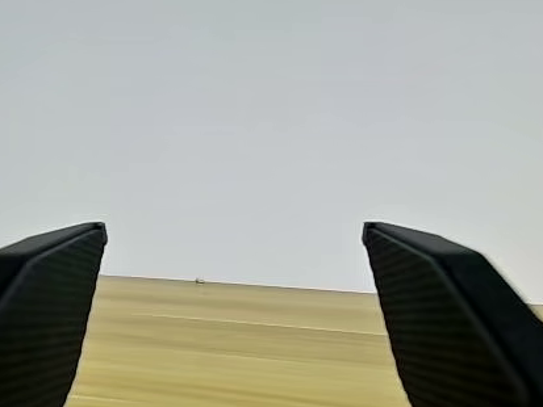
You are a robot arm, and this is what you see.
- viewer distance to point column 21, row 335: 0.064 metres
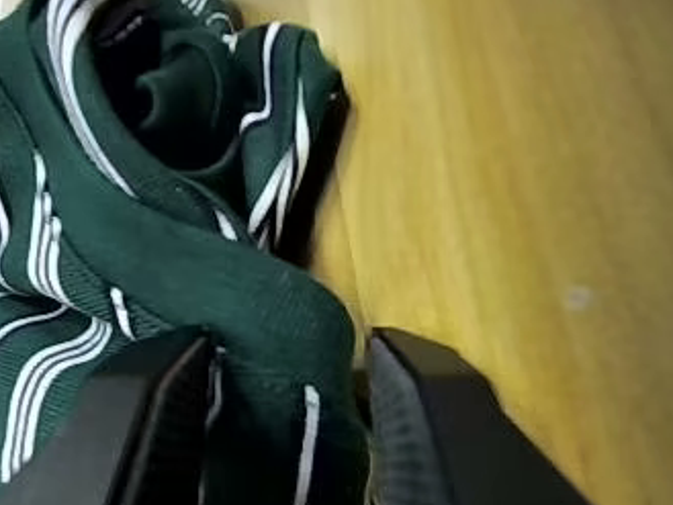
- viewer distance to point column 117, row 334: 0.123 metres
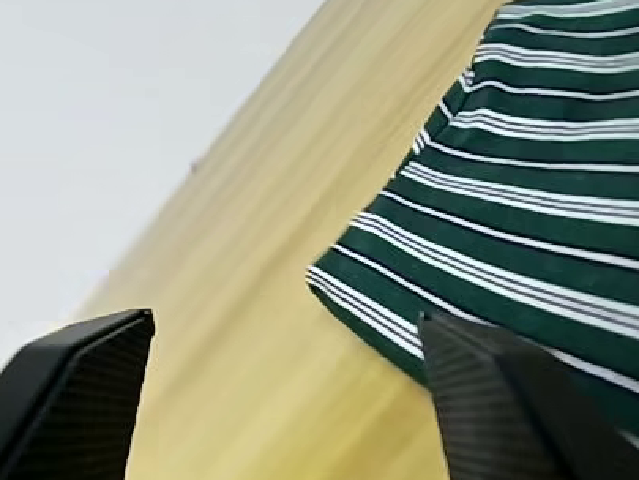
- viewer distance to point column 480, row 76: 0.268 metres
